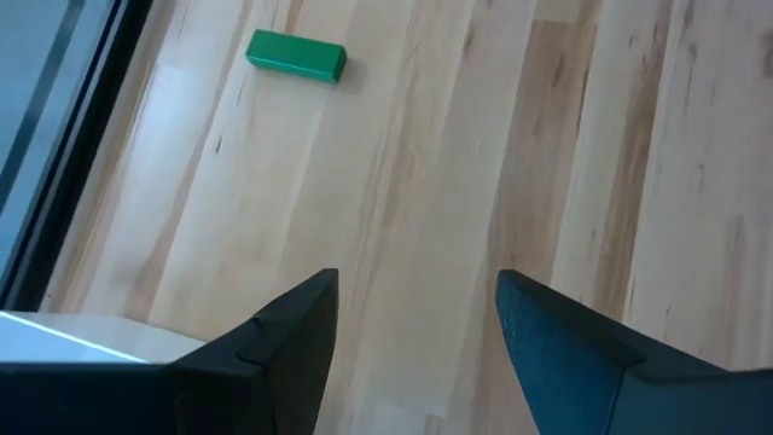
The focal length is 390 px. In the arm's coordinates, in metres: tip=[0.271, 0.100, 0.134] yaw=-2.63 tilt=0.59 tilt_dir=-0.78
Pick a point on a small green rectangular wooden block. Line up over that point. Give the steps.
Small green rectangular wooden block: at (296, 54)
Spot straight below the gripper: (448, 300)
Offset right in the picture ≈ -0.104 m
Offset up in the picture ≈ 0.180 m
Picture right, in the arm's axes = (cos(yaw), sin(yaw)) = (cos(-2.63), sin(-2.63)) = (-0.872, -0.490)
Picture up, in the arm's axes = (-sin(yaw), cos(yaw)) = (0.490, -0.872)
Move = offset right × picture right + offset up × picture up = -0.104 × (-0.872, -0.490) + 0.180 × (0.490, -0.872) = (0.179, -0.106) m
Goal = tip + move = (0.271, 0.100) + (0.179, -0.106) = (0.450, -0.006) m
Length of the move = √(0.179² + (-0.106)²) = 0.208 m
Lined up before moving (within 0.02 m)? 0.208 ≥ 0.02, so no
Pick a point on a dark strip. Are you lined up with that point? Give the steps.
Dark strip: at (38, 109)
Spot straight below the gripper: (448, 300)
Offset right in the picture ≈ -0.342 m
Offset up in the picture ≈ 0.162 m
Picture right, in the arm's axes = (cos(yaw), sin(yaw)) = (cos(-2.63), sin(-2.63)) = (-0.872, -0.490)
Picture up, in the arm's axes = (-sin(yaw), cos(yaw)) = (0.490, -0.872)
Move = offset right × picture right + offset up × picture up = -0.342 × (-0.872, -0.490) + 0.162 × (0.490, -0.872) = (0.378, 0.026) m
Goal = tip + move = (0.271, 0.100) + (0.378, 0.026) = (0.649, 0.126) m
Length of the move = √(0.378² + 0.026²) = 0.379 m
Lined up (within 0.02 m)? 0.379 ≥ 0.02, so no
